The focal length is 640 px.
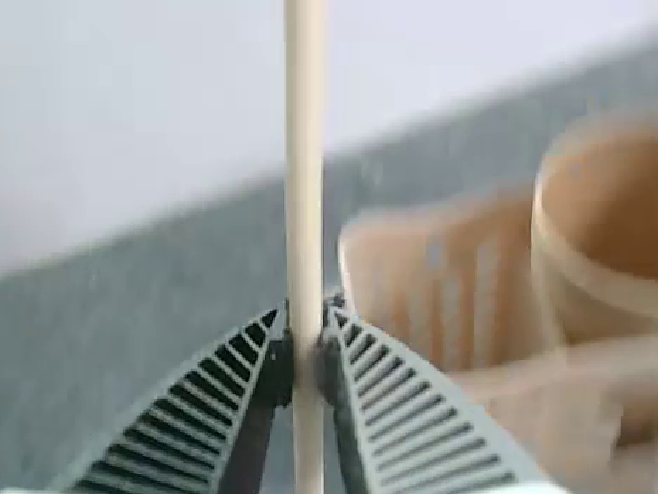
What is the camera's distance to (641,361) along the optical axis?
220mm

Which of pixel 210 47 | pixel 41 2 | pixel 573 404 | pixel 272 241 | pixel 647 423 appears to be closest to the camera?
pixel 573 404

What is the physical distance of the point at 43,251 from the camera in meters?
0.49

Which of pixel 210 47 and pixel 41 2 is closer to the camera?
pixel 41 2

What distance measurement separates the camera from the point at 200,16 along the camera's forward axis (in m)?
0.41

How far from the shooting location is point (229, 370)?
4.38 inches

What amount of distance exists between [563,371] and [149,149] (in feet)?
1.12

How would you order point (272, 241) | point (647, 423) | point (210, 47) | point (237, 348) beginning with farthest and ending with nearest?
point (272, 241)
point (210, 47)
point (647, 423)
point (237, 348)

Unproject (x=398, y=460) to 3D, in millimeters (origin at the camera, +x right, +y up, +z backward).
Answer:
(9, -29, -88)

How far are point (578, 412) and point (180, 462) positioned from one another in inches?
7.61

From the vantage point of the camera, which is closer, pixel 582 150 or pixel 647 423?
pixel 582 150

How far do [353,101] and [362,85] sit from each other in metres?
0.01

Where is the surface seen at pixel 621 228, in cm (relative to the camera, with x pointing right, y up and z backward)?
(12.1, 0.8, -26.8)

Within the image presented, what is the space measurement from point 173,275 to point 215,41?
168 mm

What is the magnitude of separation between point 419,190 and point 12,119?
28.6 cm

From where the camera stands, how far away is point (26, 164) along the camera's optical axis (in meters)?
0.44

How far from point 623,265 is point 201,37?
29.1 cm

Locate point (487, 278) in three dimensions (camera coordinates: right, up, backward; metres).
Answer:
(0.071, -0.014, -0.289)

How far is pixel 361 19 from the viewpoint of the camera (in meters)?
0.45

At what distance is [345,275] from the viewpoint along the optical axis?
0.24 metres

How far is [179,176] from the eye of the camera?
48.7cm

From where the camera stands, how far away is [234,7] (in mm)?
409
